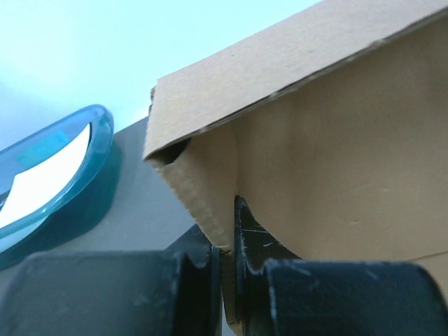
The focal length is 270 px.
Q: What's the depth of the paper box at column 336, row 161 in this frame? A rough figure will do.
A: Estimated at 17 cm.
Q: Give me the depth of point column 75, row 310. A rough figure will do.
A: I'd estimate 3 cm.
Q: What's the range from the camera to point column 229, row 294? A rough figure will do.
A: Approximately 10 cm.
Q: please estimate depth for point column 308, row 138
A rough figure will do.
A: I'd estimate 17 cm.
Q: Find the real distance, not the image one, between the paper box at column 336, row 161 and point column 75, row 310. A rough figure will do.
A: 17 cm or so.
